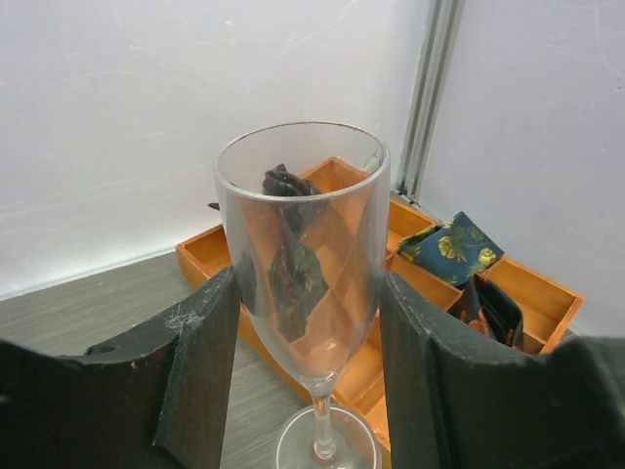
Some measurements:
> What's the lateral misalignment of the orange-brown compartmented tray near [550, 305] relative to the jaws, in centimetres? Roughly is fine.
Right: 25 centimetres.
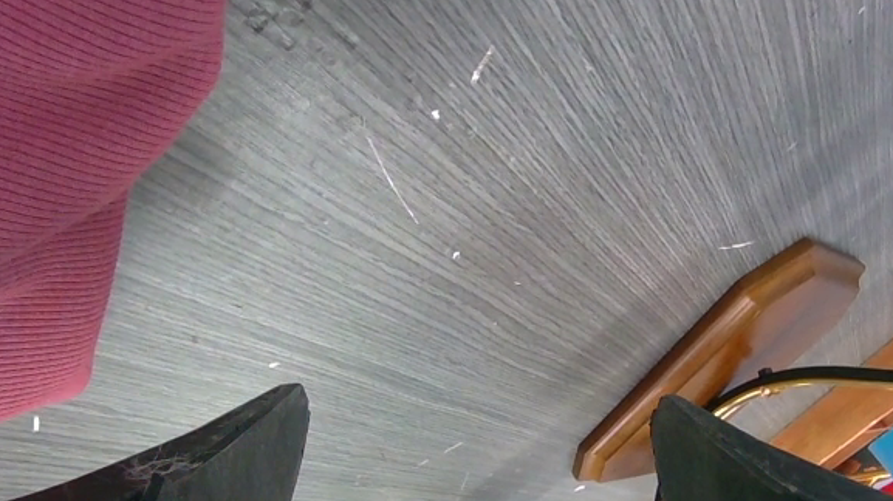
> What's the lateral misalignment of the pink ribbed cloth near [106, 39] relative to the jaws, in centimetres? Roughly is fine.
Left: 6 centimetres.
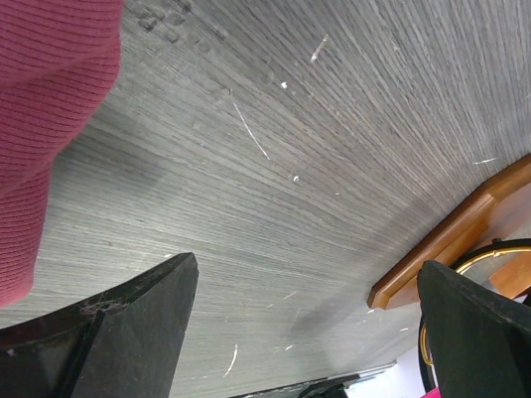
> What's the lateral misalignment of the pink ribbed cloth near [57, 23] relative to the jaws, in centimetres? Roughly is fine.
Left: 5 centimetres.
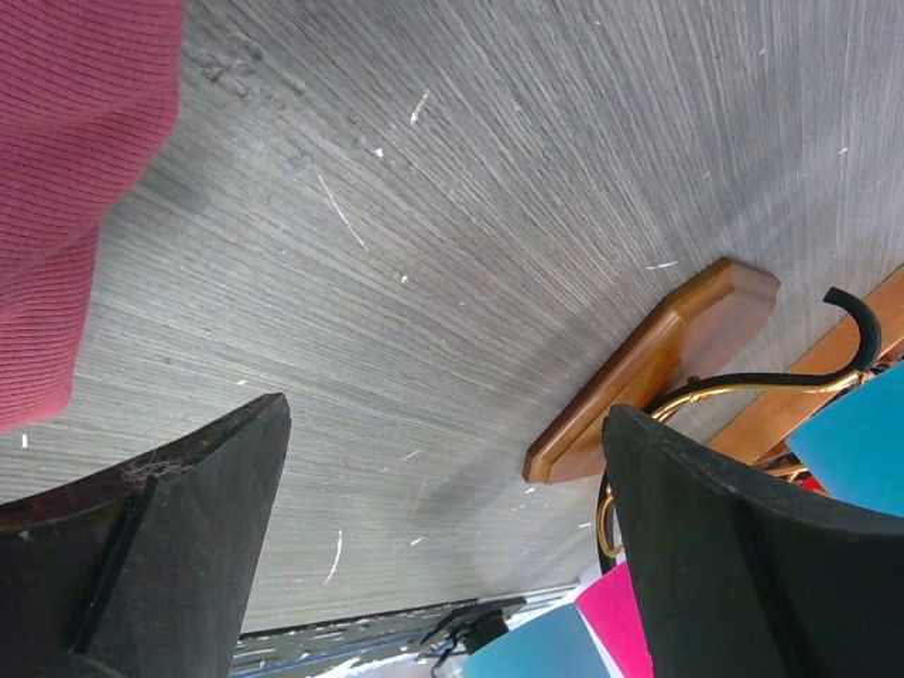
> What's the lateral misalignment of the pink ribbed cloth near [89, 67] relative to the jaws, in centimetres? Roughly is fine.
Left: 6 centimetres.
